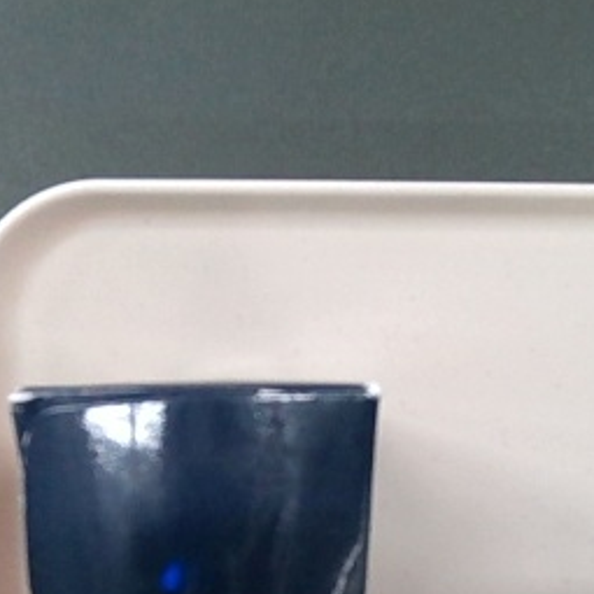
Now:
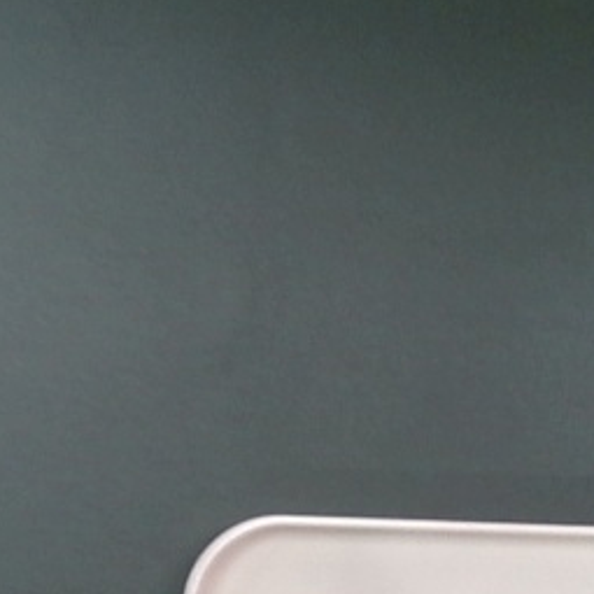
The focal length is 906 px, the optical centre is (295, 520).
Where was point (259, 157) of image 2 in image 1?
out of view
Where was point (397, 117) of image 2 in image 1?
out of view
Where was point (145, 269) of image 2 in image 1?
out of view
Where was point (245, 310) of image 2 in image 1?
out of view
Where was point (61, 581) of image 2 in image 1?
out of view
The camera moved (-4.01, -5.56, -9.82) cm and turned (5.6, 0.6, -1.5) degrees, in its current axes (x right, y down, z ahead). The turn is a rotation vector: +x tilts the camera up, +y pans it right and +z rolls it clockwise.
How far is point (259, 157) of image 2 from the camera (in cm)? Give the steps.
Match in image 1: out of view, so can't triangulate
Estimated depth ≈ 31.1 cm
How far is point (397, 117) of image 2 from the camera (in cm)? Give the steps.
Match in image 1: out of view, so can't triangulate
Estimated depth ≈ 31.3 cm
